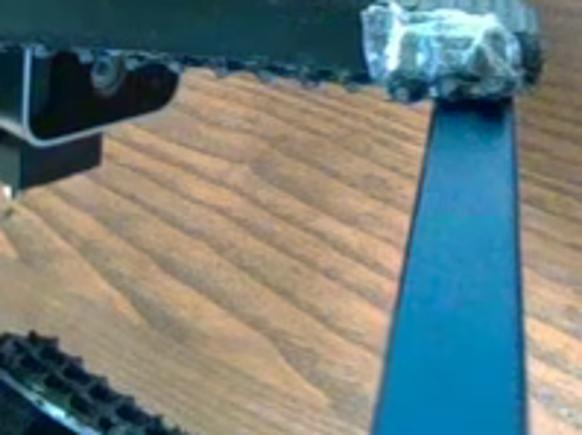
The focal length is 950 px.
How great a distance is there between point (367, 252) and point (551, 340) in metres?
0.07

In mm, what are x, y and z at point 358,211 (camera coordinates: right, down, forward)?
(23, -2, 334)

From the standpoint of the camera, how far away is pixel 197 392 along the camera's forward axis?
13.38 inches

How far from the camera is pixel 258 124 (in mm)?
366

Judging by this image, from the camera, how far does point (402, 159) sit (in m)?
0.33

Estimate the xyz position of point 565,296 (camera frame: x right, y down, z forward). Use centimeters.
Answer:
(8.4, 2.4, 29.2)

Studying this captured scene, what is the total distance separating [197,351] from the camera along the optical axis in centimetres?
34.5

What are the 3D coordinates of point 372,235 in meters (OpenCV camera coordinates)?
(0.028, 0.006, 0.329)

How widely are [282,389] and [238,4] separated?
0.26 metres

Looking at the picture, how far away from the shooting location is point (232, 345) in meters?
0.34

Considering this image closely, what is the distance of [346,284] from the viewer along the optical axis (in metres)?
0.33

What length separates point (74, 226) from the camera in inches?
15.48

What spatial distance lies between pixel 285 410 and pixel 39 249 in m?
0.14

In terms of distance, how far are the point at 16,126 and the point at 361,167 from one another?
0.608 feet

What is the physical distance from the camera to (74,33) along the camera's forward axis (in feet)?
0.25

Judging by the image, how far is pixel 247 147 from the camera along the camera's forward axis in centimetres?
36.5
